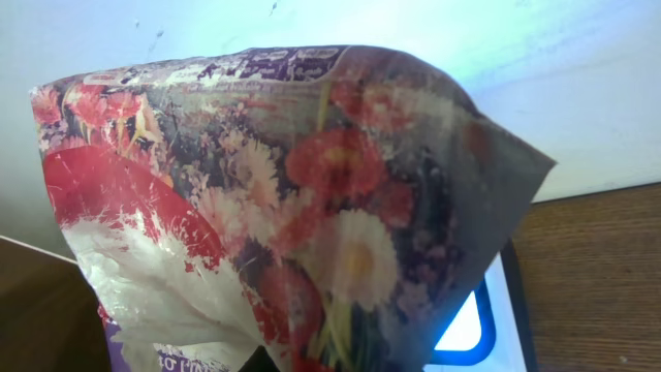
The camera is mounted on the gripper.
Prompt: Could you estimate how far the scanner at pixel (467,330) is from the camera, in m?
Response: The depth is 0.15 metres.

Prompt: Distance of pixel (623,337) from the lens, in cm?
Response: Somewhere near 17 centimetres.

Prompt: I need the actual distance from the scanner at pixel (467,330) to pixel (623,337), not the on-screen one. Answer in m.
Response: Roughly 0.09 metres in a straight line.

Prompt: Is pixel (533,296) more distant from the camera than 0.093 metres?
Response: Yes

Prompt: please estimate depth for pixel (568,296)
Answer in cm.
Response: Around 19 centimetres.

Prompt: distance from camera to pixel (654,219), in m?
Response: The camera is 0.19 metres from pixel (654,219).

